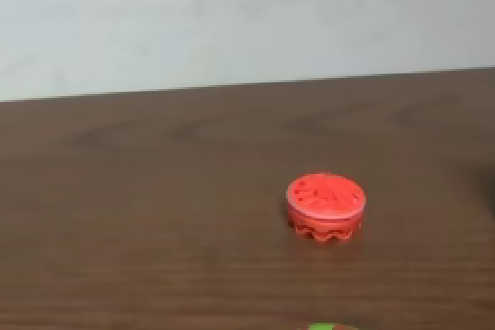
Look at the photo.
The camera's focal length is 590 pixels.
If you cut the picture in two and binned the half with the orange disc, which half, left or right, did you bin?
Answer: right
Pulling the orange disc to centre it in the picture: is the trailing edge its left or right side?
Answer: right
